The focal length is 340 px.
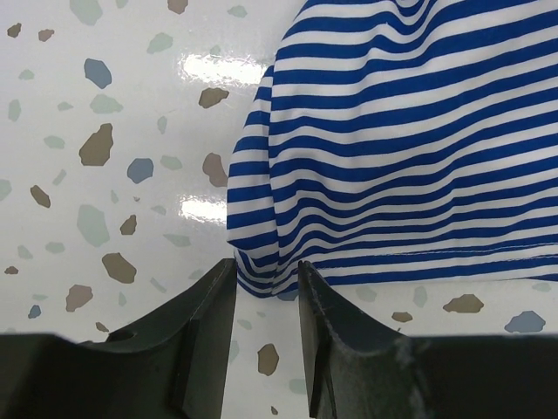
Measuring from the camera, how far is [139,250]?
0.608 ft

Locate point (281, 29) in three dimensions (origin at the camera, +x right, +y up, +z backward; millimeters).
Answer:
(-2, 83, -154)

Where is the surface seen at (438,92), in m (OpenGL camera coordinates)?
(0.056, 0.044, -0.123)

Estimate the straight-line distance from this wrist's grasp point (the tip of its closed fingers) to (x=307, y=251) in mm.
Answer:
25

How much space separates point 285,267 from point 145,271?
0.084 m

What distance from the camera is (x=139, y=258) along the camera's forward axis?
0.187 m

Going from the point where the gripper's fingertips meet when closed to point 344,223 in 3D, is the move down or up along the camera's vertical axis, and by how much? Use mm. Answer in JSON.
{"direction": "up", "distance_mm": 19}

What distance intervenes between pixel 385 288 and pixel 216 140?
0.373 feet

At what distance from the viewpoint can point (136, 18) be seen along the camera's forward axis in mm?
160

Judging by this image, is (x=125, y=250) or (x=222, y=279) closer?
(x=222, y=279)

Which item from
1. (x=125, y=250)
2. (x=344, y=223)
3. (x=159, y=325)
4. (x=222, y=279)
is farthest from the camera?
(x=125, y=250)

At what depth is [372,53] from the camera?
12.6 centimetres

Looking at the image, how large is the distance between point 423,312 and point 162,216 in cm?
14.5

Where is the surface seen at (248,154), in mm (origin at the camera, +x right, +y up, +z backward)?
(-14, 22, -130)

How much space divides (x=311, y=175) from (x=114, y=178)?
109 mm

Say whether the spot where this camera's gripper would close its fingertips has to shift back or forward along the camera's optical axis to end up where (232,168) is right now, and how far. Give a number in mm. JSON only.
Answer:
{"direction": "back", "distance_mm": 19}

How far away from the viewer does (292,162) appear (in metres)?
0.134

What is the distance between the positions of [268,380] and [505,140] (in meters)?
0.171

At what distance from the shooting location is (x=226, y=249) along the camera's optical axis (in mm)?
180

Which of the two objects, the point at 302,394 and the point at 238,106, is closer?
the point at 238,106

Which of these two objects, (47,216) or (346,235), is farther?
(47,216)

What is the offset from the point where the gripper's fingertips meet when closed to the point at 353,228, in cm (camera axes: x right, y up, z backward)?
(4.0, 1.7, -1.0)

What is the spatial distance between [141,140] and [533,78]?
17.5 centimetres

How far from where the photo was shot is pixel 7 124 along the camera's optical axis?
0.584ft

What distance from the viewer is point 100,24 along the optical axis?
0.162 m

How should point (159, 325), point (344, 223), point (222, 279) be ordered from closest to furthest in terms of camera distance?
point (159, 325), point (222, 279), point (344, 223)

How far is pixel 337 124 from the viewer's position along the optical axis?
130 millimetres
